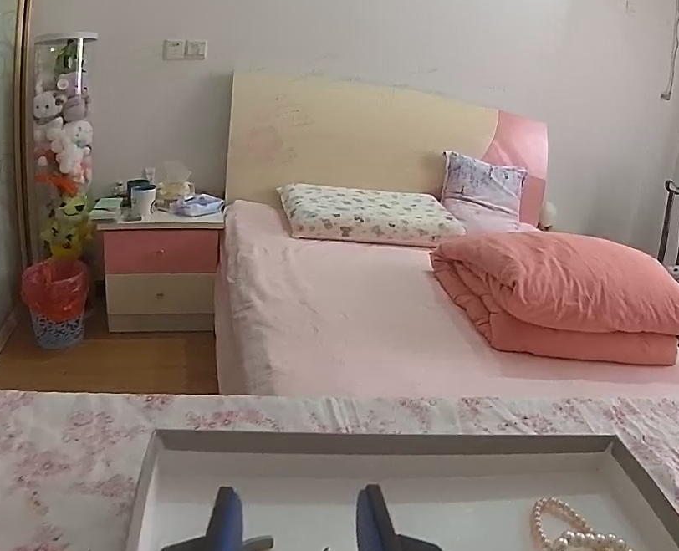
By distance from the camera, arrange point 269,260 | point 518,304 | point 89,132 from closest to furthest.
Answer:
point 518,304, point 269,260, point 89,132

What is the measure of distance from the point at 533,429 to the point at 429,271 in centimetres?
128.4

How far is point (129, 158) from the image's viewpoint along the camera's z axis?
1993 millimetres

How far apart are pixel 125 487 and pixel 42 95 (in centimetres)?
186.3

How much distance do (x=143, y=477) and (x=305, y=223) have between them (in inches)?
60.58

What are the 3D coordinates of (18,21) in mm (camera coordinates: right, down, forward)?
(-1228, -1106, 1597)

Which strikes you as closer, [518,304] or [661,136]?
[518,304]

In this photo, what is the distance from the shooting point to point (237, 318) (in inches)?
50.07

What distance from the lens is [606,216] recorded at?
8.769ft

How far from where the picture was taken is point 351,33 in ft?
6.685

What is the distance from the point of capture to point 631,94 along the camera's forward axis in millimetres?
2432

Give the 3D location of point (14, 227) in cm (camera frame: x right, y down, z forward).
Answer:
(-132.1, -25.7, 182.0)

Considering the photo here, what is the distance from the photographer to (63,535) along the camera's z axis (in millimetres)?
219

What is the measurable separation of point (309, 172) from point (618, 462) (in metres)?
1.917

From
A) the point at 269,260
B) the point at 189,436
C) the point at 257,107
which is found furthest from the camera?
the point at 257,107

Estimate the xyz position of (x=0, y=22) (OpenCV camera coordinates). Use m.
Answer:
(-1.195, -1.023, 1.437)

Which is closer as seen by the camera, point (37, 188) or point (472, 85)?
point (37, 188)

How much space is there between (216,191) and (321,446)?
77.43 inches

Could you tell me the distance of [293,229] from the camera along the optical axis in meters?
1.763

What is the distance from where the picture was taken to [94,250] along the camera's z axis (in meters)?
1.877

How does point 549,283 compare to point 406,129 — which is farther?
point 406,129

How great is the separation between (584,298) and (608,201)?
5.960 feet

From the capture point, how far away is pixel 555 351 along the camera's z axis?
1204 millimetres
